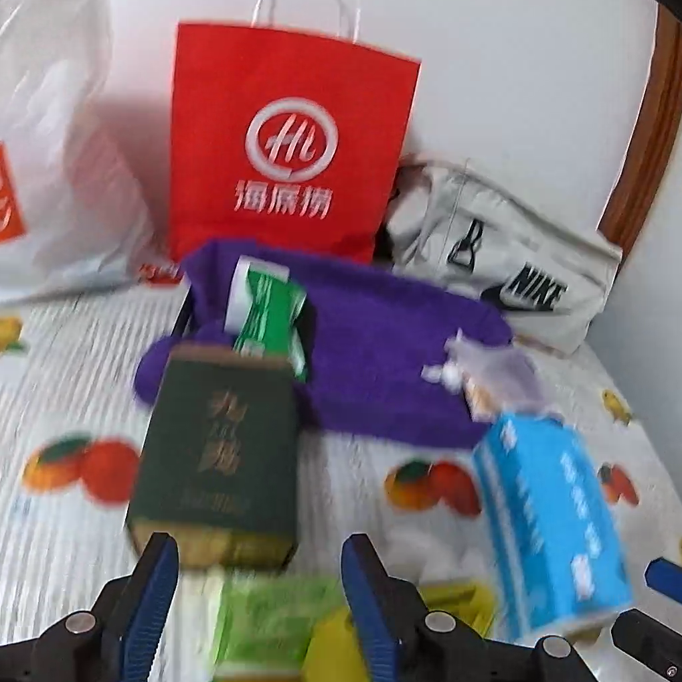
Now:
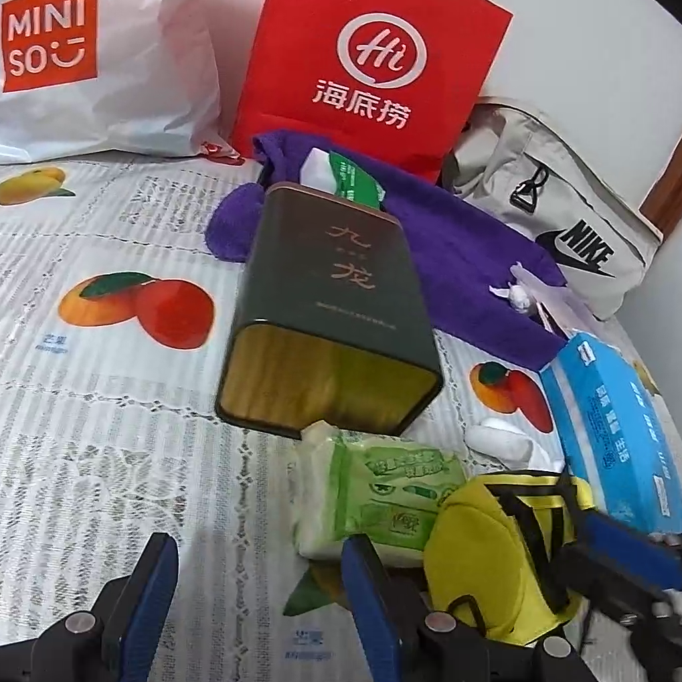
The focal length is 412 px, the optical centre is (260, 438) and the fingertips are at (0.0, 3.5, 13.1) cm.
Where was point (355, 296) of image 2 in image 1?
[219, 479]
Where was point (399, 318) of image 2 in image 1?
[257, 492]
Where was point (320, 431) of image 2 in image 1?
[215, 576]
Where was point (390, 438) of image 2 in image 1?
[276, 574]
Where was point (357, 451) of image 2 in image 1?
[240, 594]
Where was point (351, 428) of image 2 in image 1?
[244, 568]
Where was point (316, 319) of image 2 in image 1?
[185, 508]
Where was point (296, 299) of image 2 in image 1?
[171, 491]
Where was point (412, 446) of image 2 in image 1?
[292, 581]
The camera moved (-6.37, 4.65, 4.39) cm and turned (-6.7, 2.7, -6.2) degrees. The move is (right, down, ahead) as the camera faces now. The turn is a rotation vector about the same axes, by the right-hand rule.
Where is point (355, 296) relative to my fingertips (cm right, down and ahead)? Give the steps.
In image 1: (219, 479)
Lens distortion: small
Corrected for the turn = (219, 479) rotated by (6.7, -2.7, 6.2) degrees = (198, 425)
Disparity in x = 198 - 355 = -157 px
Pixels from centre = 198 - 260 = -62 px
Depth = (focal length * move right - pixels from centre * move ahead) / disparity = (412 * (-6.37) - (-62) * 4.39) / (-157) = (-2624.44 - (-272.18)) / (-157) = -2352.26 / (-157) = 15.0 cm
Right of the camera: about 3.7 cm
Down from the camera: about -5.5 cm
From the fingertips = (right, down, depth) - fingertips = (3.7, -5.5, 15.0) - (0.0, 3.5, 13.1) = (3.7, -9.0, 1.9) cm
Between the fingers? no
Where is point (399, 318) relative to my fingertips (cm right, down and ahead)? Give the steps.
In image 1: (257, 492)
Lens distortion: small
Corrected for the turn = (257, 492) rotated by (6.7, -2.7, 6.2) degrees = (234, 442)
Disparity in x = 234 - 399 = -165 px
Pixels from centre = 234 - 260 = -26 px
Depth = (focal length * move right - pixels from centre * move ahead) / disparity = (412 * (-6.37) - (-26) * 4.39) / (-165) = (-2624.44 - (-114.14)) / (-165) = -2510.3 / (-165) = 15.2 cm
Right of the camera: about 5.5 cm
Down from the camera: about -4.8 cm
From the fingertips = (right, down, depth) - fingertips = (5.5, -4.8, 15.2) - (0.0, 3.5, 13.1) = (5.5, -8.3, 2.1) cm
Between the fingers? no
